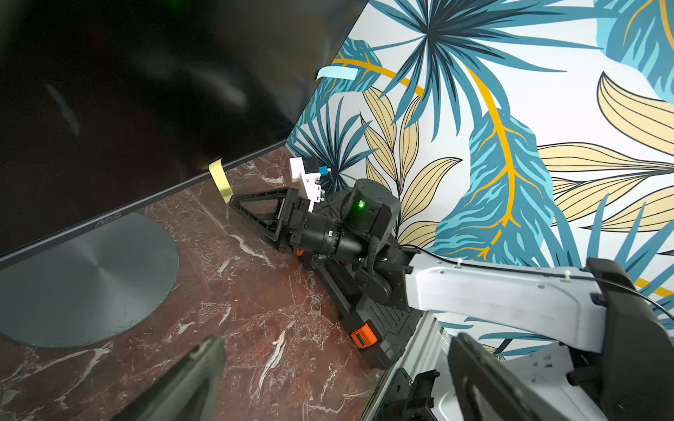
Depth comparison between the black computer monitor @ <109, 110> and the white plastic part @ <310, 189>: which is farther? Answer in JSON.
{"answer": "white plastic part"}
